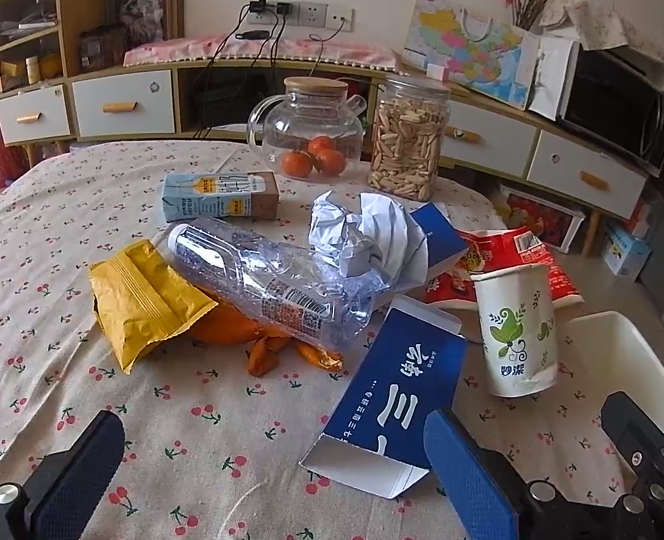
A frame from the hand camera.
Depth reading at pixel x=431, y=488? A rough figure will do.
~7 inches
Is the camera closer to pixel x=59, y=88 than to pixel x=74, y=509? Return a boolean.
False
what is distance of pixel x=86, y=294 to the camera
A rough figure will do.
~11 inches
From this vantage point, how far off is pixel x=138, y=5? A rough figure will do.
~38 inches
closest to cam between pixel x=257, y=162 and pixel x=577, y=191?
Pixel x=257, y=162
